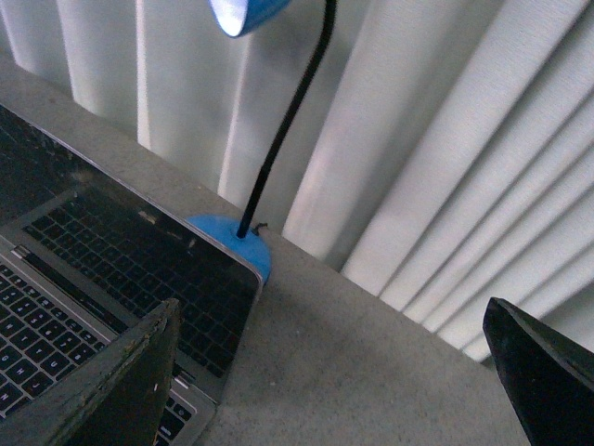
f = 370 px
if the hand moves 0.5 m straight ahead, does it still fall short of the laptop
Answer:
Nope.
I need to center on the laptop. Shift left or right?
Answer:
Left.
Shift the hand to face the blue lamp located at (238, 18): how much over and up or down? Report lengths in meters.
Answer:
Left: 0.05 m / up: 0.07 m.
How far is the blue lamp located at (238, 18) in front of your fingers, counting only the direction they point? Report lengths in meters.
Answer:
0.20 m.
